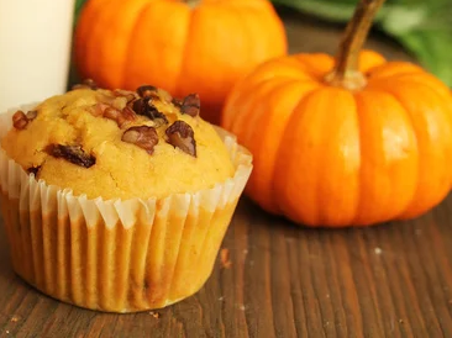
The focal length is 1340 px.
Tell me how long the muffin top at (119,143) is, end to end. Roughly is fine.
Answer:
3 inches
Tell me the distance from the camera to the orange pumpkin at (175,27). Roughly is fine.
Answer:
20 inches
